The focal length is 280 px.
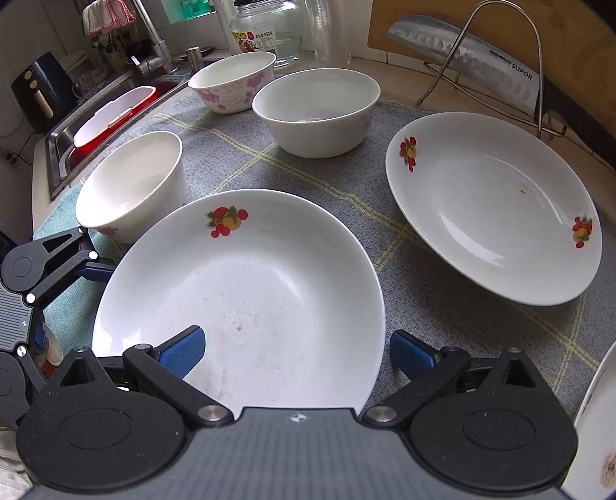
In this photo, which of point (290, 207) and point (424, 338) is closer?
point (424, 338)

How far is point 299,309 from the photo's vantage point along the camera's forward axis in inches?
6.55

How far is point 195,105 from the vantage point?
0.357 m

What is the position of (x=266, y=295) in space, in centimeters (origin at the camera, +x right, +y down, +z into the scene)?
(-2.0, 1.9, 17.6)

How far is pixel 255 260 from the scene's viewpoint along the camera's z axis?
190mm

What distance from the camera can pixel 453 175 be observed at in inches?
7.82

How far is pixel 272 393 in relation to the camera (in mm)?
144

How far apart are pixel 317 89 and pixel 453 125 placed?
0.438ft

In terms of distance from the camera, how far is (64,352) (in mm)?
184

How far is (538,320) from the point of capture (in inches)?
5.29

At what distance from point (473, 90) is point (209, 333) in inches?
16.10

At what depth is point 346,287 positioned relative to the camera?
0.151m

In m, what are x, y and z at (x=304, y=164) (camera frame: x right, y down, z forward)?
(0.006, -0.087, 0.239)

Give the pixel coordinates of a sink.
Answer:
[112,119]

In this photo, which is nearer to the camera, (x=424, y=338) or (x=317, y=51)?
(x=424, y=338)

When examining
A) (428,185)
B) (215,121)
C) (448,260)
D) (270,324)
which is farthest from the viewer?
(215,121)

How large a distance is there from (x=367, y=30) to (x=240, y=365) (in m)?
0.454

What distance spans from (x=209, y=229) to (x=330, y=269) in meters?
0.093
